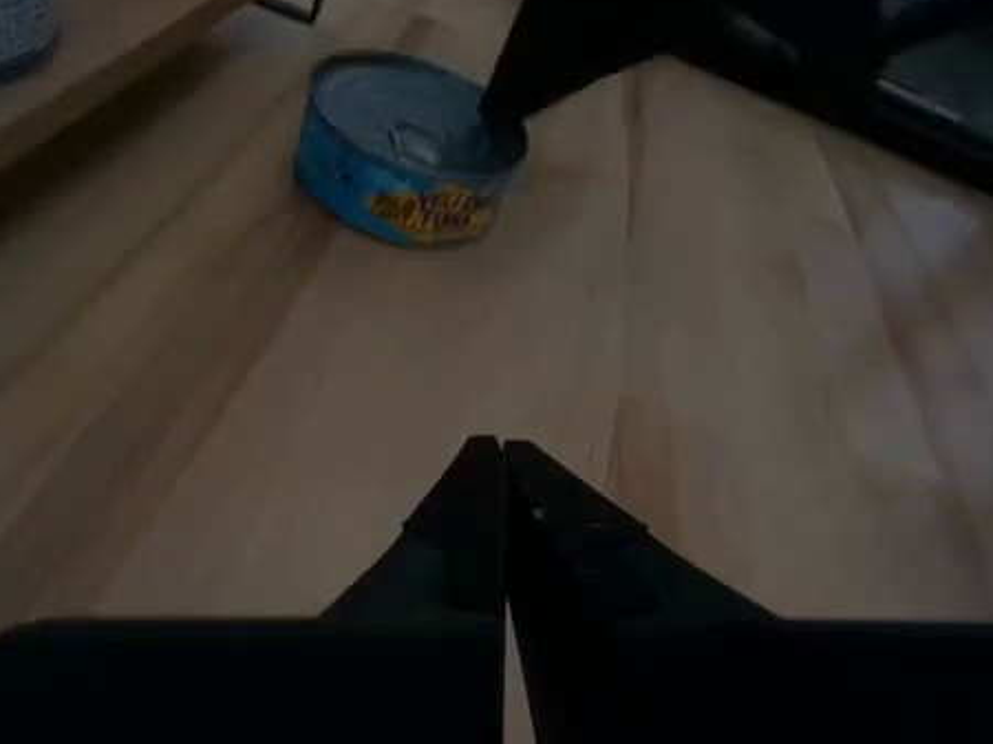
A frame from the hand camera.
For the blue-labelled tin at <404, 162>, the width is 3 inches.
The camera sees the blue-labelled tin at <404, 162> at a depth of 10 inches.
